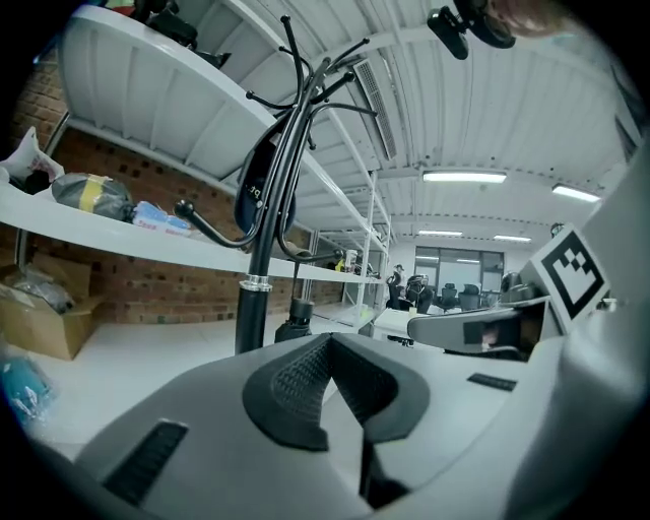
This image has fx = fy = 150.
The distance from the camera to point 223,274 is 35.2 in.
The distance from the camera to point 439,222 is 144.1 in.
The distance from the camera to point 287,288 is 55.9 in.
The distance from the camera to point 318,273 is 25.6 in.
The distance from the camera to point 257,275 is 8.8 in.
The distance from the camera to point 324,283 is 79.3 in.
